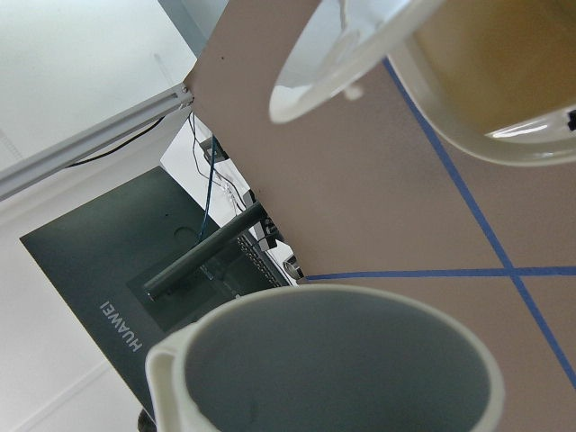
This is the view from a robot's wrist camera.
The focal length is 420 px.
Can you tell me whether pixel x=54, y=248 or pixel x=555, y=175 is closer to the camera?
Pixel x=555, y=175.
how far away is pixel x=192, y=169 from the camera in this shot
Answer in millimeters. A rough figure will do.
Around 1168mm.
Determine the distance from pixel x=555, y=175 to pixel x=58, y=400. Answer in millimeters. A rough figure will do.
Around 2509mm.
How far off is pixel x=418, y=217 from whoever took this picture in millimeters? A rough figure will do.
Around 466mm.
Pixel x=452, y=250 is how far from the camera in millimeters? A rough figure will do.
Around 456mm.
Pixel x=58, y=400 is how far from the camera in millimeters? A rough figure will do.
Around 2148mm.
